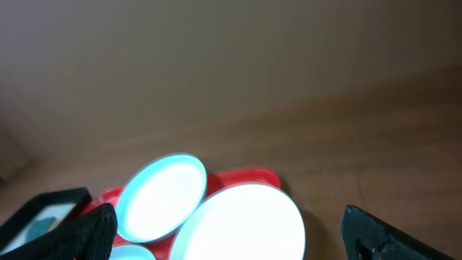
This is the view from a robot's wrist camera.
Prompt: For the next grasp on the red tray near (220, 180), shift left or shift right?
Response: Left for the red tray near (220, 180).

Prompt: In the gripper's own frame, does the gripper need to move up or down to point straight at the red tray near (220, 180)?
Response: Move the gripper down.

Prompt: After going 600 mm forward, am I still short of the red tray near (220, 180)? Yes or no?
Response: No

